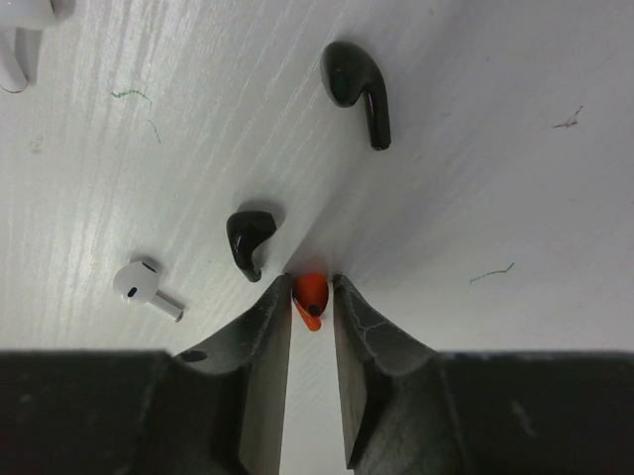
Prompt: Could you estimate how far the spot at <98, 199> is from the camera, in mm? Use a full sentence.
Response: The spot at <98, 199> lies at roughly 130 millimeters from the camera.

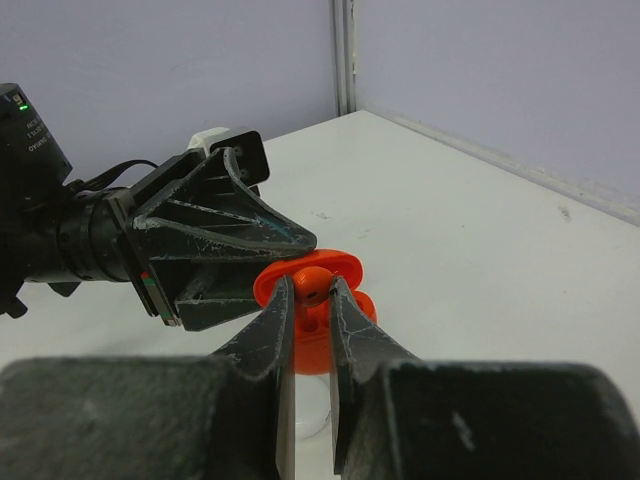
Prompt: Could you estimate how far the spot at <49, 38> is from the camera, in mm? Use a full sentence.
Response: The spot at <49, 38> lies at roughly 520 millimeters from the camera.

